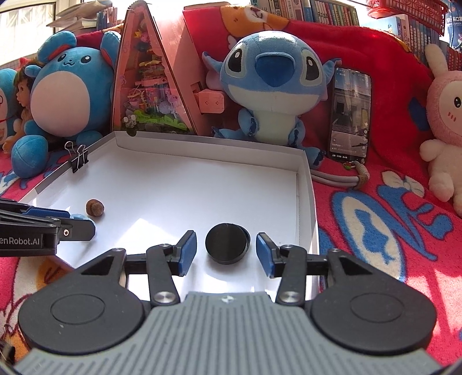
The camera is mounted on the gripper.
**Which piece, left or right, would the black lid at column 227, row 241 land in if the picture were sliced top to bottom at a point between the black lid and the brown nut at column 95, row 208?
a: right
b: left**
a

**Viewed from the camera, which direction does the brown nut at column 95, row 208 move if it trades places with the black lid: right or left?
a: right
b: left**
a

